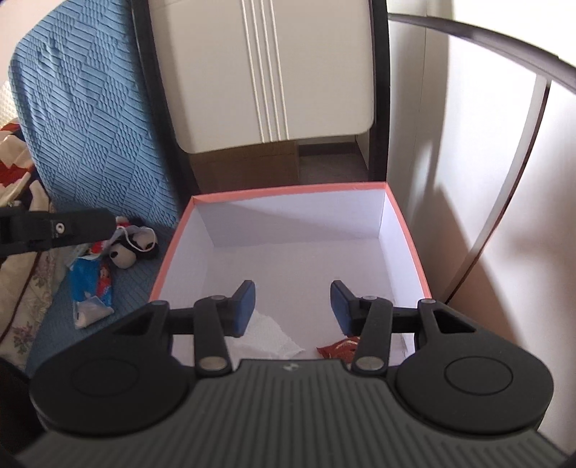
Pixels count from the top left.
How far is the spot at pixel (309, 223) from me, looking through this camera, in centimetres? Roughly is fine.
I'd say 43 centimetres.
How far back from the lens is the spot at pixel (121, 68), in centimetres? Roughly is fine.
28 centimetres or so.
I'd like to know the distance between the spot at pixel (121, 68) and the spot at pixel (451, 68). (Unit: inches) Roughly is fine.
Close to 20 inches.
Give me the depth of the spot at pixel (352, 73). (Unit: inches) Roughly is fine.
The spot at pixel (352, 73) sits about 12 inches away.
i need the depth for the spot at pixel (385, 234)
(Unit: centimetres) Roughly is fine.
40 centimetres from the camera.
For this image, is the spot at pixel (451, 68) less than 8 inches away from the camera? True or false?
False
